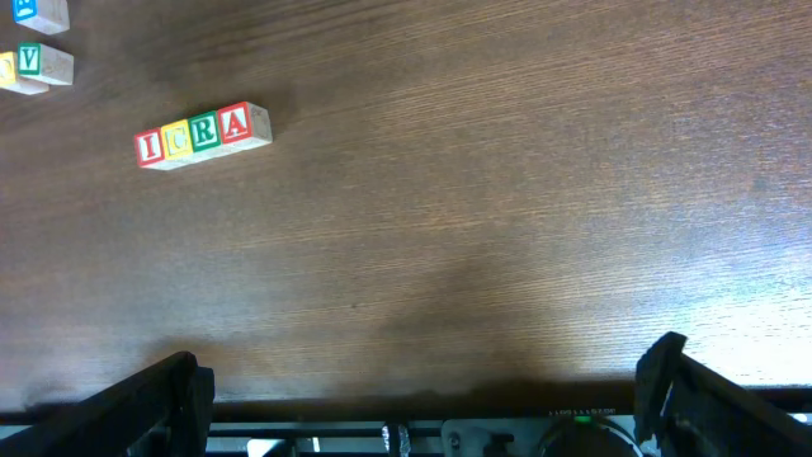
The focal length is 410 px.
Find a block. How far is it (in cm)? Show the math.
Location: (43, 62)
Opposite edges: (41, 81), (49, 47)
Size in the image = √((49 - 41)² + (81 - 47)²) = 35 px
Actual size ≈ 3.4 cm
Distance from the camera = focal length × actual size / size in the image = 410 × 3.4 / 35 = 39.8 cm
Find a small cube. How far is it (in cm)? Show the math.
Location: (209, 147)
Opposite edges: (203, 115), (215, 156)
Size in the image = √((215 - 203)² + (156 - 115)²) = 43 px
Actual size ≈ 3.5 cm
Distance from the camera = focal length × actual size / size in the image = 410 × 3.5 / 43 = 33.4 cm
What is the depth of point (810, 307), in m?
0.27
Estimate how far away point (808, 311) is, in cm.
26.6
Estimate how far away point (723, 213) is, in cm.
27.6
